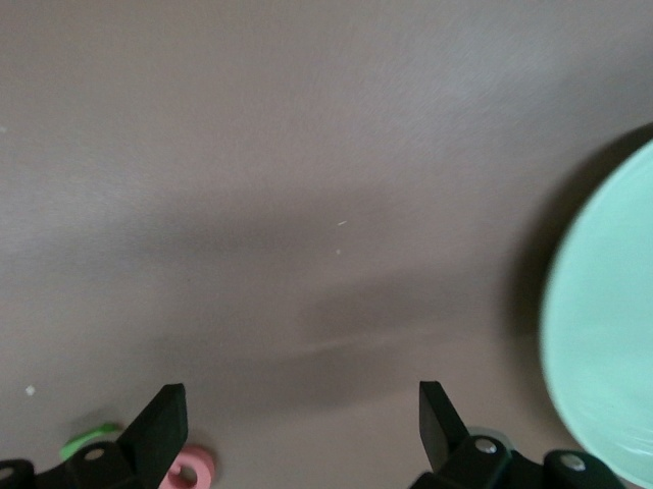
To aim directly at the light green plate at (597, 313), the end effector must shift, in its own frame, up.
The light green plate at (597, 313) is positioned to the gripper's right.
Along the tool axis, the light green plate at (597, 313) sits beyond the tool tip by 4.0 cm.
